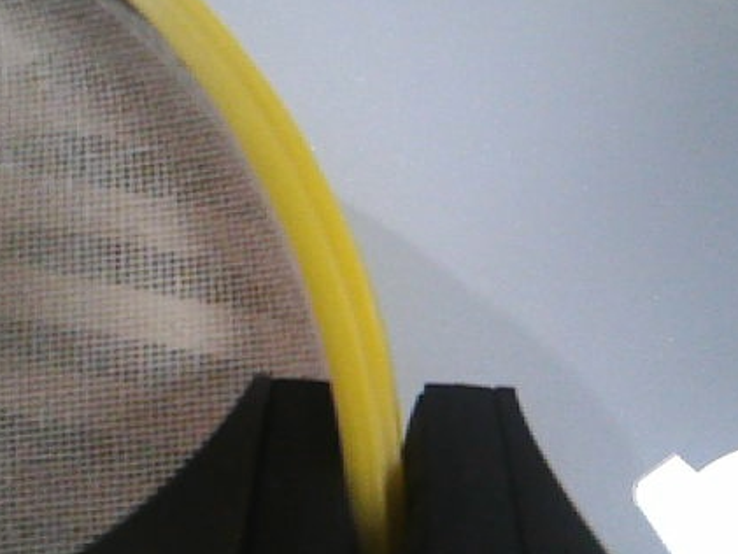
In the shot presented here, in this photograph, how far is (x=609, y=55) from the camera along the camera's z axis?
26.1 cm

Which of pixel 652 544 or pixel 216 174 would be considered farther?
pixel 652 544

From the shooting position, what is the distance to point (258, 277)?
0.166m

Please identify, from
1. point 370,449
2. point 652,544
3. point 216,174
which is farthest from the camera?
point 652,544

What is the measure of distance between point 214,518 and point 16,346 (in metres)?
0.101

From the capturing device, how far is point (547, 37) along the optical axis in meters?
0.262

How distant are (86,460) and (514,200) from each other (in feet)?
0.470

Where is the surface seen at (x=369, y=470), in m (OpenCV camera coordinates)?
(0.000, 0.022, 0.099)

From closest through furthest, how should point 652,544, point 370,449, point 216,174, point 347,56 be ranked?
point 370,449 → point 216,174 → point 652,544 → point 347,56

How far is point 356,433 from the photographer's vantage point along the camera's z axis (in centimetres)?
10.1

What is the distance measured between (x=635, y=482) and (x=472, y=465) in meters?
0.163

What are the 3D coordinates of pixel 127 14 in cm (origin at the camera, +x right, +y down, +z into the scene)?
(-4.6, -5.0, 16.3)

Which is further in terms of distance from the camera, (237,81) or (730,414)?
(730,414)

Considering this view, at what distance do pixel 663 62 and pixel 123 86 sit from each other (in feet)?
0.553

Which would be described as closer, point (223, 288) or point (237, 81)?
point (237, 81)

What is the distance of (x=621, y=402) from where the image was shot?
0.245 m

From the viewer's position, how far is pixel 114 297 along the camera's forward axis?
0.167m

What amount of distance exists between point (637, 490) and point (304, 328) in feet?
0.415

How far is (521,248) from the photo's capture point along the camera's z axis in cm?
25.2

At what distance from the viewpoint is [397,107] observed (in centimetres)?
25.8

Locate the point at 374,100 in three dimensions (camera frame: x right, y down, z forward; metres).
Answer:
(0.002, -0.053, 0.259)

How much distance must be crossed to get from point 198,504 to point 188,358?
3.26 inches

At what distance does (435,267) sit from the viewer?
0.824ft
